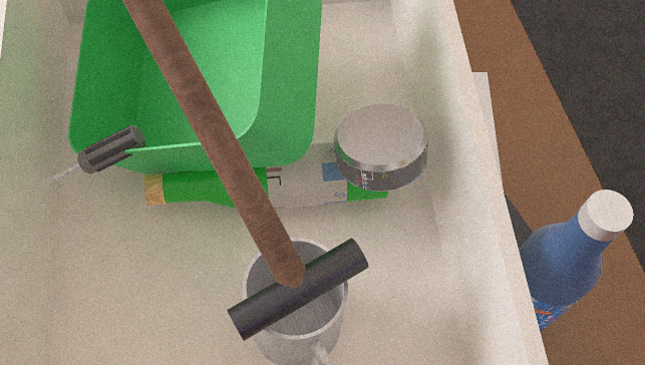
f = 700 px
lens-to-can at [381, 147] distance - 62 cm
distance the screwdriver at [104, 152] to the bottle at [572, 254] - 39 cm
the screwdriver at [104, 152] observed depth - 61 cm
